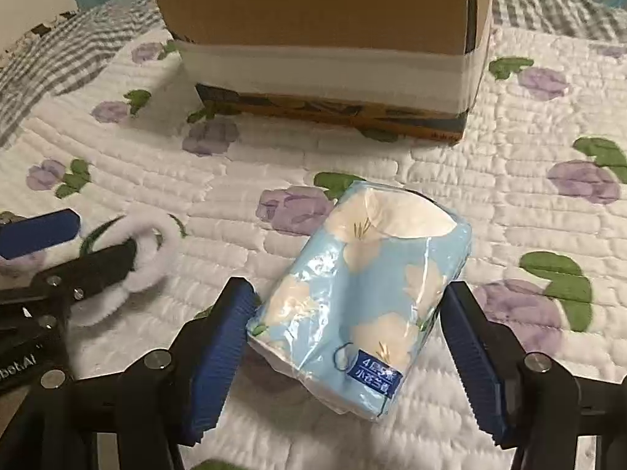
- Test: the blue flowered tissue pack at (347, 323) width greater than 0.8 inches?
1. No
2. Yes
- 2
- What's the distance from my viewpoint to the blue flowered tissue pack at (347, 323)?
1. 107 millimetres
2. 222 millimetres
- 1
